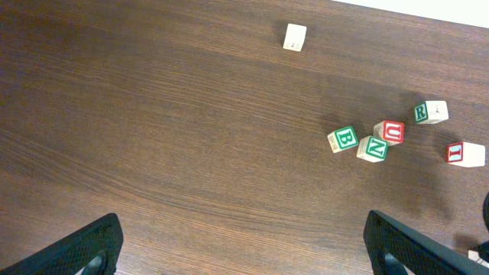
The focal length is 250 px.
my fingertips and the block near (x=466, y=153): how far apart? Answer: about 0.423 metres
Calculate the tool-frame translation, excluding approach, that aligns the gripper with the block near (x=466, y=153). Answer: right 0.327 metres, then down 0.107 metres
